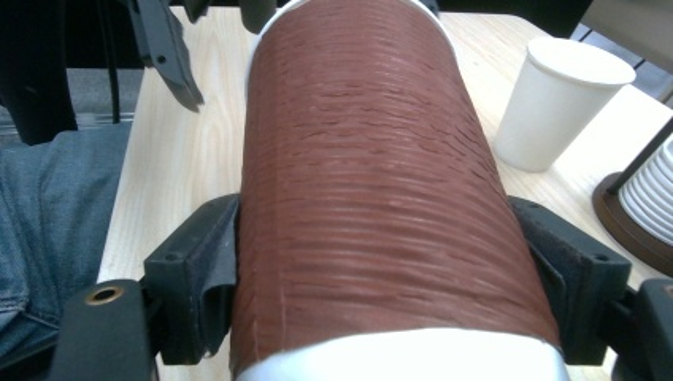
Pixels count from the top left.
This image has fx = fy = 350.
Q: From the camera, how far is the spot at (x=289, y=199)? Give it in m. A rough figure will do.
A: It's about 0.06 m away.
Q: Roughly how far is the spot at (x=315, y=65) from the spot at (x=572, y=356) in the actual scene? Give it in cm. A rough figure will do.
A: Looks like 8 cm.
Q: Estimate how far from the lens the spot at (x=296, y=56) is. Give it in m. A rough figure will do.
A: It's 0.08 m away.
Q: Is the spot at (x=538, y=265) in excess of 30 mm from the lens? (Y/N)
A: Y
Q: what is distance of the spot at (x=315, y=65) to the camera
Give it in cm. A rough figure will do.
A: The spot at (x=315, y=65) sits about 7 cm away.
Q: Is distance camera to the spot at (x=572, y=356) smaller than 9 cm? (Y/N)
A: Y
